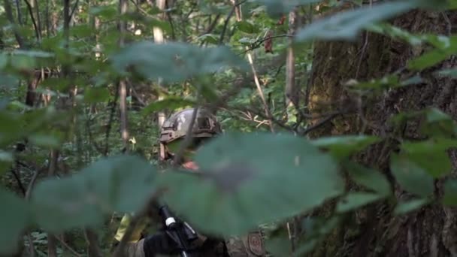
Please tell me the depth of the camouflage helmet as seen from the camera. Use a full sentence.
The camouflage helmet sits 14.6 ft from the camera.

